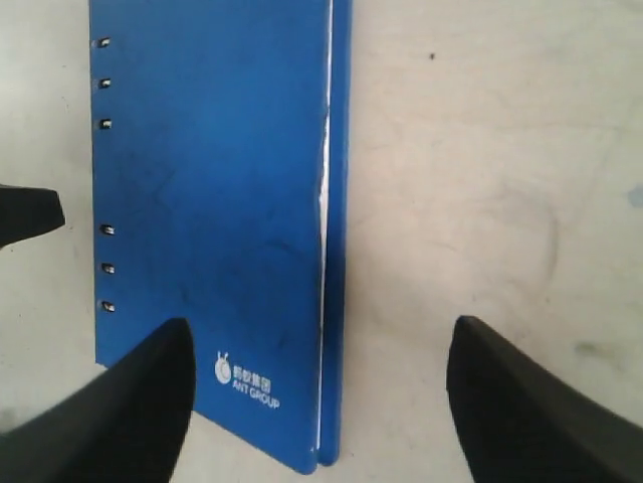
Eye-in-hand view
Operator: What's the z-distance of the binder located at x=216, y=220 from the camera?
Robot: About 189 millimeters
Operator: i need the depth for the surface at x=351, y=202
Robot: About 159 millimeters
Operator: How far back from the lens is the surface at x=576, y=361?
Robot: About 114 millimeters
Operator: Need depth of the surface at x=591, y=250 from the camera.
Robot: About 111 millimeters
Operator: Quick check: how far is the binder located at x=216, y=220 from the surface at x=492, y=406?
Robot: About 125 millimeters
